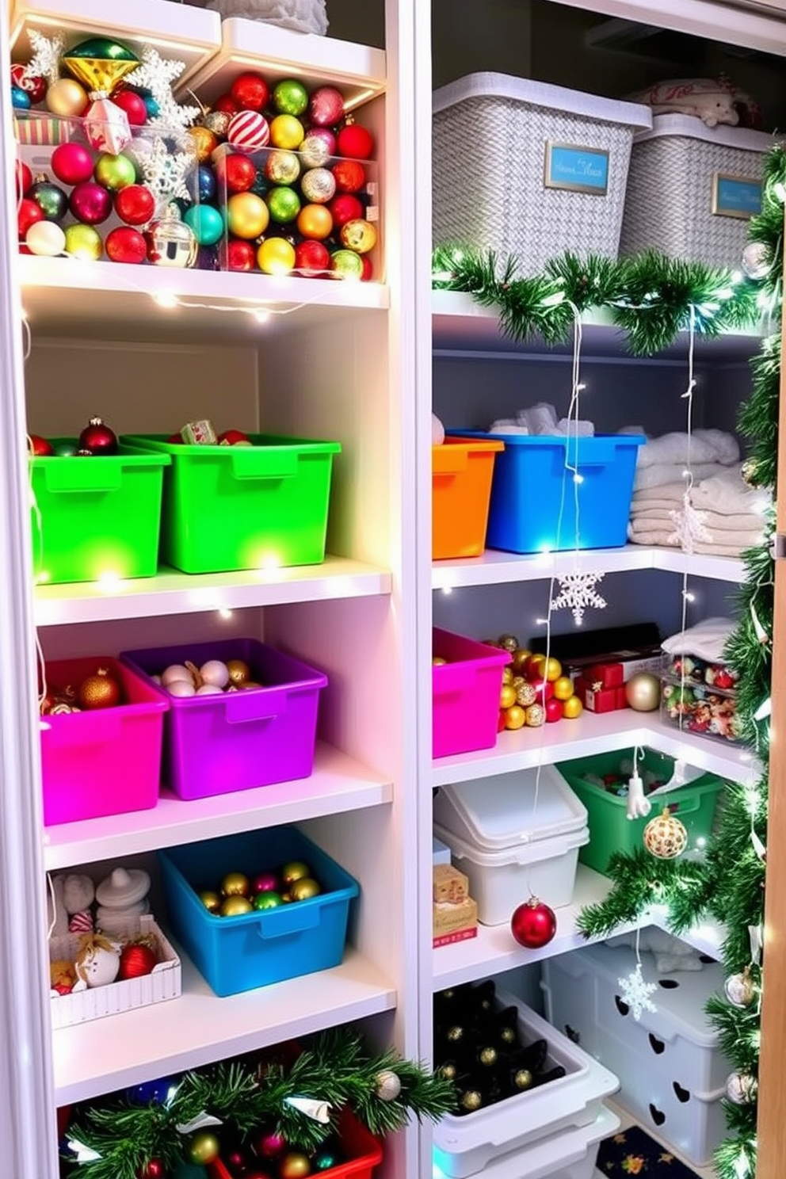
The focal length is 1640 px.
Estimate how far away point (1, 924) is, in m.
2.178
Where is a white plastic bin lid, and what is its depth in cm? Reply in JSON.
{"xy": [539, 97], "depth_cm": 253.9}
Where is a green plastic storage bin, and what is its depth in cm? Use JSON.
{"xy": [244, 502], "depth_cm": 245.2}
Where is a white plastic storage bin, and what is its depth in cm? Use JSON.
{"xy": [647, 1045], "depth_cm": 302.3}
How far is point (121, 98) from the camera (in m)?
2.259
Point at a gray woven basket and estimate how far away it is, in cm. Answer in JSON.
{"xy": [515, 168], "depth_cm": 254.1}
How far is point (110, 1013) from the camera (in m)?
2.454
